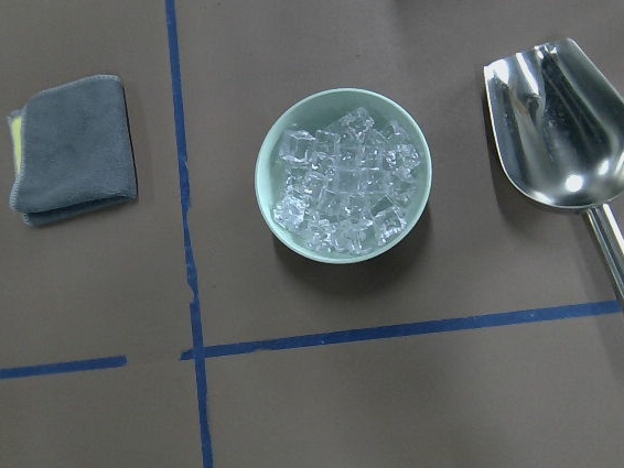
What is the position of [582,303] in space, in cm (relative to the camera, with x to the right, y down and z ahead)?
(20.9, 5.4, 39.2)

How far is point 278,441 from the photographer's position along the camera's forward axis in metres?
0.431

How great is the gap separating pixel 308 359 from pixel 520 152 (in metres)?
0.238

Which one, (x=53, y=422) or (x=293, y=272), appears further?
(x=53, y=422)

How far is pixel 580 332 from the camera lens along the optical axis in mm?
390

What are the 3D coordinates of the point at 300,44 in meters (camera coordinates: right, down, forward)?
(-0.010, -0.172, 0.464)

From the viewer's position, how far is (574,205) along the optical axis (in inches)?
14.17

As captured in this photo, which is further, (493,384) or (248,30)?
(248,30)

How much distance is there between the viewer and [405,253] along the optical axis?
42.5cm

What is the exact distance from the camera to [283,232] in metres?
0.396

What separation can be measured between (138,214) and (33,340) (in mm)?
162

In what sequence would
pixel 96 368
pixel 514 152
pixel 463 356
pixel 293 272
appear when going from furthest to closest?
pixel 96 368 → pixel 293 272 → pixel 463 356 → pixel 514 152

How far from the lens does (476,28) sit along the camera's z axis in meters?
0.431

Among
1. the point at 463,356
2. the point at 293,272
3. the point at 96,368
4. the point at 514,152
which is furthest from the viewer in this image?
the point at 96,368

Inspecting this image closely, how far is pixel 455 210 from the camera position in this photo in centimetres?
41.9

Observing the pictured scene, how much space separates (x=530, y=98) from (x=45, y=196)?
17.15 inches

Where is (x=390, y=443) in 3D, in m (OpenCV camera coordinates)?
(0.064, 0.170, 0.411)

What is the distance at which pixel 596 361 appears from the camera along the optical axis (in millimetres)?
385

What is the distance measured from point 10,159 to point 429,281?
43.1 centimetres

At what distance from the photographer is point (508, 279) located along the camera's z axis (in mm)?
405

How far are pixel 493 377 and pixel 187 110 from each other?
35.6 cm

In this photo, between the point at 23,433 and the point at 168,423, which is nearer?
the point at 168,423

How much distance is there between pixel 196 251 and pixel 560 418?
330 mm
